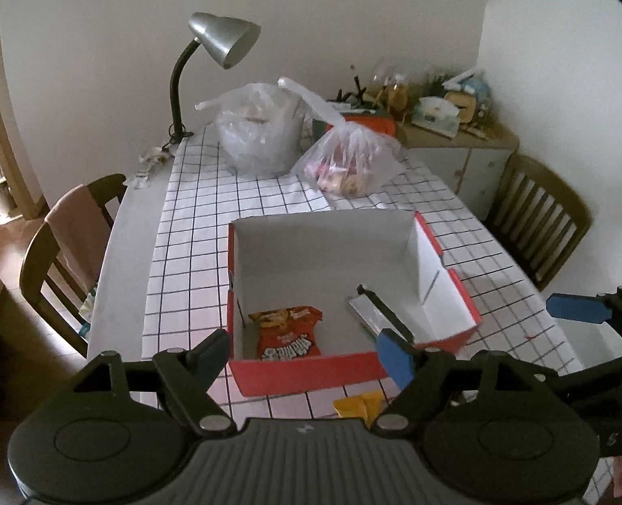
What is the distance between the flat silver packet seen at 372,312 and the checked desk seen at 195,235, measured point to point? Round it.
=> 35 centimeters.
How much distance lies between the red box seen at 307,371 and the spot at pixel 237,247, point to point? Round it.
=> 21 centimeters.
Hey, which is nearer the camera, the red box seen at 307,371 or the checked desk seen at 195,235?
=> The red box.
Which one's nearer, the yellow packet seen at 358,406 or the flat silver packet seen at 372,312?
=> The yellow packet.
Is the distance from the camera to the spot at pixel 58,198 smaller than the distance from the camera to the spot at pixel 153,317?
=> Nope.
In this picture, how far from the camera is the glossy red snack bag seen at 287,331? Round it.
=> 37 centimeters.
Which is the closer of the two, the spot at pixel 156,59 or the spot at pixel 542,225?
=> The spot at pixel 156,59.
Straight-line distance, the yellow packet seen at 358,406 to the glossy red snack bag seen at 287,331? Round it.
=> 13 centimeters.
